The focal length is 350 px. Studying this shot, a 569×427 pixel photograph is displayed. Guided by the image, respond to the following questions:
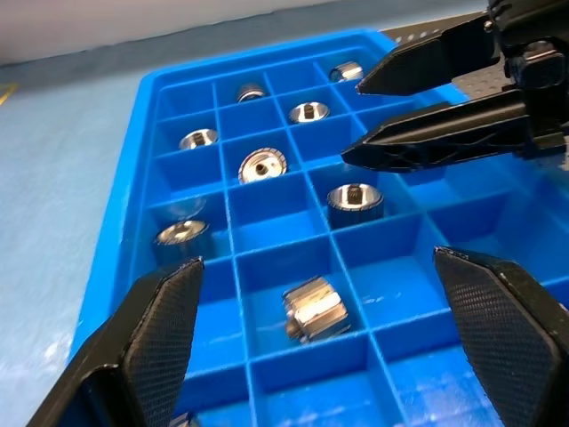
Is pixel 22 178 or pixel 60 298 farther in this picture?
pixel 22 178

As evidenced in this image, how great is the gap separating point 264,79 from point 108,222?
207 mm

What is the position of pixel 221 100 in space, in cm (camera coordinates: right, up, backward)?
(-5.8, 11.0, -32.6)

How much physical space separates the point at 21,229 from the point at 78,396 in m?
0.286

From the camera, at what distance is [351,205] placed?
0.213m

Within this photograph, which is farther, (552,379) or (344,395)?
(344,395)

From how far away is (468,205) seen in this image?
0.622ft

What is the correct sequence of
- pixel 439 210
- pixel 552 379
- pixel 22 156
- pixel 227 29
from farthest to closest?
pixel 227 29, pixel 22 156, pixel 439 210, pixel 552 379

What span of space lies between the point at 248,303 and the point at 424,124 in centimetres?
12.0

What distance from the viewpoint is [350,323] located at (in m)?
0.162

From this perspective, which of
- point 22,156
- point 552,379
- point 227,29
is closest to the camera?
point 552,379

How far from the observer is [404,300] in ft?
0.616

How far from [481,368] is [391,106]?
0.218 m

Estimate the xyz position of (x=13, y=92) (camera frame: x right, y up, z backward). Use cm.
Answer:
(-37.8, 17.6, -48.4)

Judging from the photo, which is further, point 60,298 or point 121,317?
point 60,298

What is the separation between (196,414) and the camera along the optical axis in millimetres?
158

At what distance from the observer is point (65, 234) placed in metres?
0.270

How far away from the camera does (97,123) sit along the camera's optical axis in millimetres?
393

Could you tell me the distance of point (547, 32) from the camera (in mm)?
139

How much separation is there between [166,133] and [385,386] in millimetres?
248

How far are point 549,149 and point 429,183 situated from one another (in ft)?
0.332

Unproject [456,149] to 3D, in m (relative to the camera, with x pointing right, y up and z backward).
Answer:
(0.075, 0.029, -0.151)

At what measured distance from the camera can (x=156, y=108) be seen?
0.963 ft
